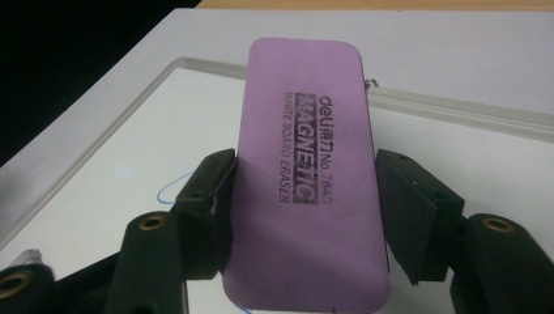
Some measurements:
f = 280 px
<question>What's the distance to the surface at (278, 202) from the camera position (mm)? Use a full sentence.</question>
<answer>The distance from the camera to the surface at (278, 202) is 90 millimetres.</answer>
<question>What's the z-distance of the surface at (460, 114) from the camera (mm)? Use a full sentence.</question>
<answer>The surface at (460, 114) is at a depth of 175 millimetres.</answer>
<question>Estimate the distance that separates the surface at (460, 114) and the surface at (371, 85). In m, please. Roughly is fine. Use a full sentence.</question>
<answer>A string stretched from the surface at (460, 114) to the surface at (371, 85) would measure 0.07 metres.</answer>
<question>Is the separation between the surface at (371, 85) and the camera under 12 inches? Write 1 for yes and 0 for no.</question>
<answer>1</answer>
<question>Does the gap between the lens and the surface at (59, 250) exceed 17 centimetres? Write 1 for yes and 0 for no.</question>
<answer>1</answer>
